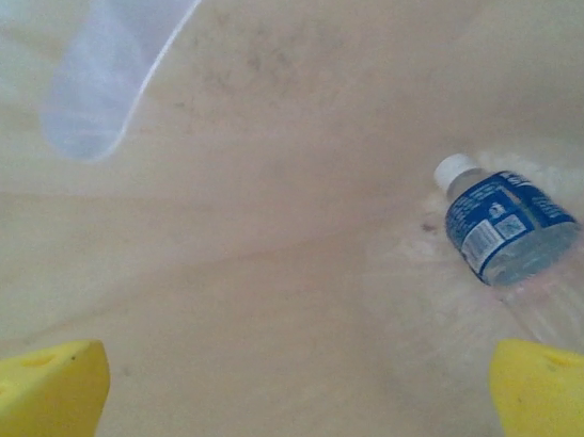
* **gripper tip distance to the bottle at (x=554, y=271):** 0.249 m
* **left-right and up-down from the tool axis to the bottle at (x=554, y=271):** 0.170 m right; 0.089 m down
